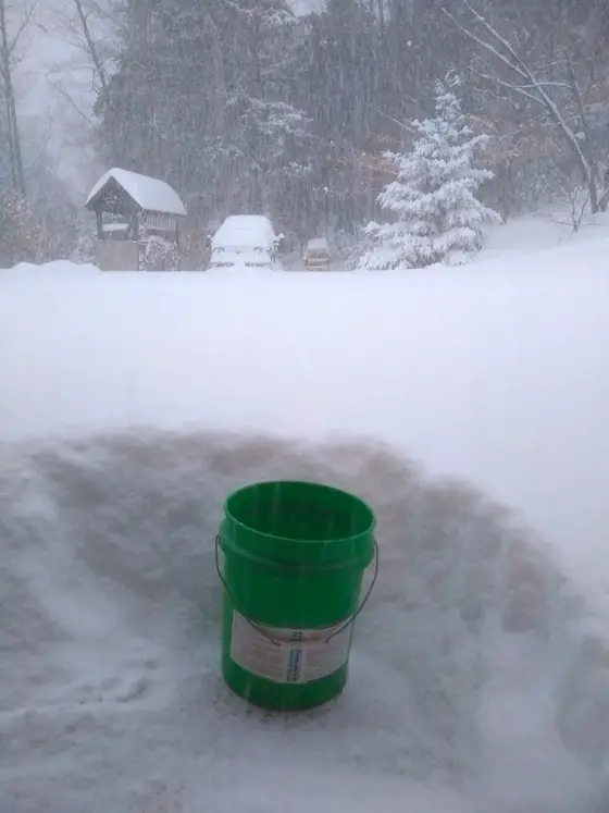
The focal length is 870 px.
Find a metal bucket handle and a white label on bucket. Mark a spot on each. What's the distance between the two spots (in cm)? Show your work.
Metal bucket handle: pixel (265, 633), depth ≈ 170.1 cm
White label on bucket: pixel (289, 651), depth ≈ 170.8 cm
Offset across the image ≈ 5.9 cm
Depth offset = 170.8 − 170.1 = 0.7 cm
Distance = √(offset across the image² + depth offset²) = √(5.9² + 0.7²) = 5.9 cm
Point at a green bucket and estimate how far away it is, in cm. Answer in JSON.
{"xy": [293, 589], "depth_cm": 166.7}
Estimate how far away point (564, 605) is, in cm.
164.2
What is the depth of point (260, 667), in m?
1.73
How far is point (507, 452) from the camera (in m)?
2.14
